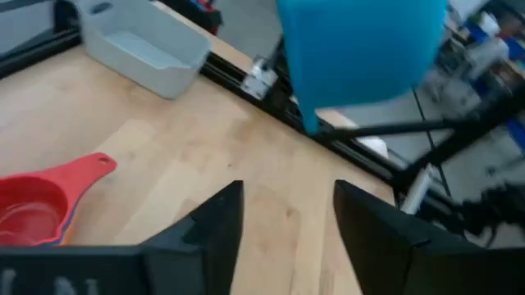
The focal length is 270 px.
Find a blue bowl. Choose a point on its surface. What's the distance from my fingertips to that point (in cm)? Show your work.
Where the fingertips would meet: pixel (289, 196), depth ≈ 11.0 cm
Blue bowl: pixel (360, 49), depth ≈ 13.2 cm
Ahead = object depth − fingertip depth = 13.2 − 11.0 = 2.2 cm
Right of the fingertips ≈ 3.8 cm
Down from the fingertips ≈ -6.9 cm
Total distance = √(ahead² + right² + down²) = √(2.2² + 3.8² + (-6.9)²) = 8.2 cm
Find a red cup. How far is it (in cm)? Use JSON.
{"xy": [41, 204], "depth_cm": 27.3}
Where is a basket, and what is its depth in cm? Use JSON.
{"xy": [140, 45], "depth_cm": 53.4}
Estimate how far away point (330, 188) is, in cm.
54.1
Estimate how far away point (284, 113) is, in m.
0.593
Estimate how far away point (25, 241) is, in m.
0.258
